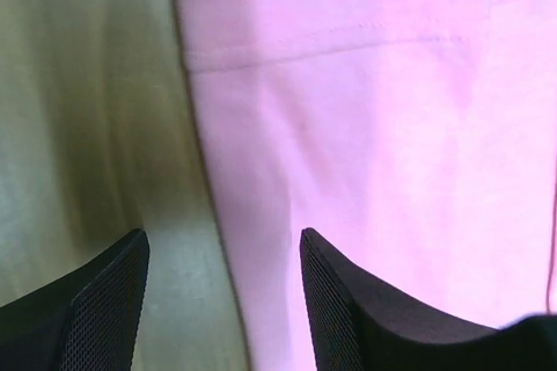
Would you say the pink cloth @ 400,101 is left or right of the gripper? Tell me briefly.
For alignment with the pink cloth @ 400,101, the direction of travel is right.
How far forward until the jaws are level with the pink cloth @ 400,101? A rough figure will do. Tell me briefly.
Looking down the gripper's axis, the fingertips are behind the pink cloth @ 400,101 by 4 cm.
